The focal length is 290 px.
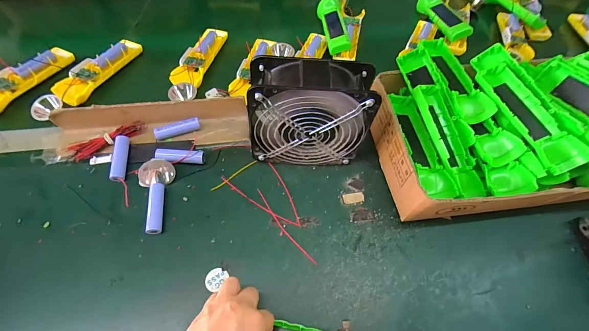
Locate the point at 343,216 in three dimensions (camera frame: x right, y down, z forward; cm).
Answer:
(6.7, 7.0, 39.8)

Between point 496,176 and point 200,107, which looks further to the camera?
point 200,107

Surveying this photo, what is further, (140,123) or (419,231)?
(140,123)

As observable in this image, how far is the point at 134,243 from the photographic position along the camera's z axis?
0.363 meters

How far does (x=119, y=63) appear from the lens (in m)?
0.520

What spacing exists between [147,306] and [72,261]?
0.108 metres

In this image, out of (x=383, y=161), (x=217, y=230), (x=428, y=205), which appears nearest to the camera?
(x=428, y=205)

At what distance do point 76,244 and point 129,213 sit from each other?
6.6 centimetres

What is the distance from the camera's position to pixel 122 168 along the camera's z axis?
1.334ft

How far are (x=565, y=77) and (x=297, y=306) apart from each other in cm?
47.4

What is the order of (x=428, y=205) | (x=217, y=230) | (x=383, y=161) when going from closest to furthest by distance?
1. (x=428, y=205)
2. (x=217, y=230)
3. (x=383, y=161)

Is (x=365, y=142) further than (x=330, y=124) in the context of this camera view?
Yes

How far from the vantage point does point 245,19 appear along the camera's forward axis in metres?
0.882

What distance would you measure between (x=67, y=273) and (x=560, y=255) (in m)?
0.617

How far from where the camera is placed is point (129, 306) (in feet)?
1.090

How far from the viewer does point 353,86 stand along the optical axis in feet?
1.143

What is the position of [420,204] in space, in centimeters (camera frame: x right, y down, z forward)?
(14.7, 4.5, 34.3)

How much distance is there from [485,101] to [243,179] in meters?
0.353

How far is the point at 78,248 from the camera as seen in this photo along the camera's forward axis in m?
0.357

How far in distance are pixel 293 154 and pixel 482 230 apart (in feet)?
0.907

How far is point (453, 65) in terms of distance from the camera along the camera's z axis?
1.467ft

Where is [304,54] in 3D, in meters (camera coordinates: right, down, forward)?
(0.019, -0.205, 0.542)

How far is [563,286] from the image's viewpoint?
1.198ft
